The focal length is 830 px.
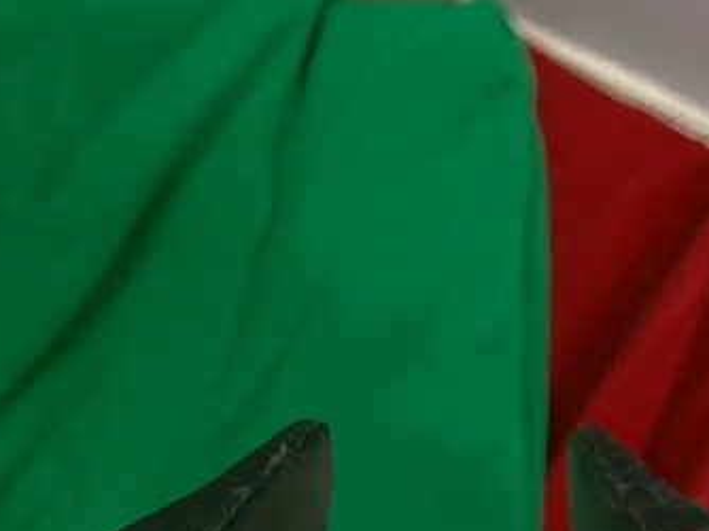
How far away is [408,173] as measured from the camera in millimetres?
262

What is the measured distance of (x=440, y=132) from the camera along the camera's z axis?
263mm

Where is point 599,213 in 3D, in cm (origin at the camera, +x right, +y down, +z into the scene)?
(8.2, -1.8, 27.5)

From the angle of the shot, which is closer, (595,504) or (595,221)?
(595,504)

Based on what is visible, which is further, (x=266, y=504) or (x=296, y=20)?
(x=296, y=20)

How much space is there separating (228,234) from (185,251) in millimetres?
14

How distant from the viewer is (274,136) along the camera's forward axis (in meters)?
0.271

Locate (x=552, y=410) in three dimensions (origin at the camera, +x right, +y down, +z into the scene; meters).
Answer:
(0.063, 0.046, 0.258)

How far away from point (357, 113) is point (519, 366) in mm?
94

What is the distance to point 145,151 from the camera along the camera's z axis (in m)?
0.260

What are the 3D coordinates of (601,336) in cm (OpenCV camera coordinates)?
(8.0, 2.3, 26.2)

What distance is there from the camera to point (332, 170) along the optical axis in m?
0.267

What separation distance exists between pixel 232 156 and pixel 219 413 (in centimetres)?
7.9

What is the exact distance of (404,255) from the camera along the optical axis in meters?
0.256

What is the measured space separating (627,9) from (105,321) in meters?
0.192

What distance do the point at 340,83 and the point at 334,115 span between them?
0.035 feet

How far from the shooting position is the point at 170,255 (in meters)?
0.263

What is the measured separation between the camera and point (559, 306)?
0.874ft

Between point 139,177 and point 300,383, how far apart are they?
0.252 ft

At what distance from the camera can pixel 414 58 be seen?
26.9 centimetres
